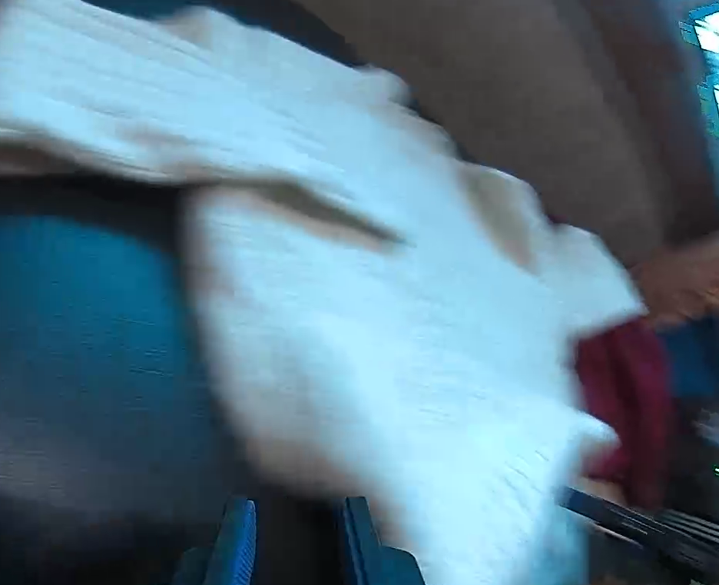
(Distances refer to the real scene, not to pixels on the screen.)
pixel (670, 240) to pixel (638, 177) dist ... 275 millimetres
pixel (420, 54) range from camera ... 818 millimetres
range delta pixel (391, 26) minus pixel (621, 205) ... -303 millimetres
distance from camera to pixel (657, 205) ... 1043 millimetres
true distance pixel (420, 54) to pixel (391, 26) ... 81 millimetres
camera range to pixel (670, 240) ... 1130 millimetres
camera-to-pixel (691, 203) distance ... 1014 millimetres
